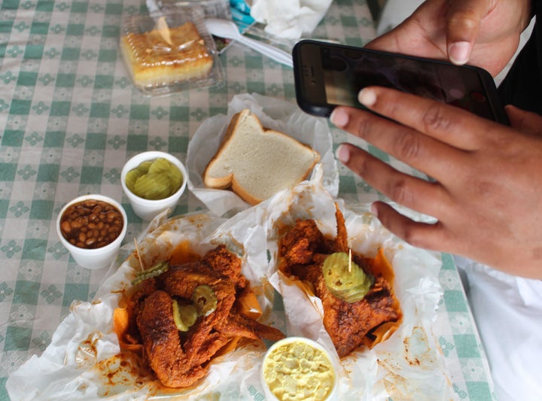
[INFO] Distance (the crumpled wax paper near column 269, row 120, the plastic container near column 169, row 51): 13.2 cm
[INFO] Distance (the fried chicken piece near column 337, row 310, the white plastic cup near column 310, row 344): 4.2 cm
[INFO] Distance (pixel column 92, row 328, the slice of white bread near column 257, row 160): 25.0 cm
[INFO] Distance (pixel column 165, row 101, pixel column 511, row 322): 41.8 cm
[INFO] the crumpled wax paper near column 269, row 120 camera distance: 80.0 cm
